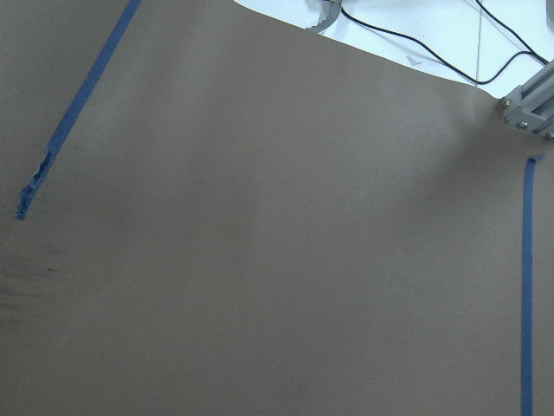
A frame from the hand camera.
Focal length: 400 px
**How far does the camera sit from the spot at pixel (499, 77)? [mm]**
573mm.

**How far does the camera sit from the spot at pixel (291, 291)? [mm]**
300mm.

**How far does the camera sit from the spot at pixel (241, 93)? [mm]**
352mm.

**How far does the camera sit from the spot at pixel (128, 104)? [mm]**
327mm.

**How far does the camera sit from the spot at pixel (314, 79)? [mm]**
373mm.

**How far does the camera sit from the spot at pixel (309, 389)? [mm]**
278mm.

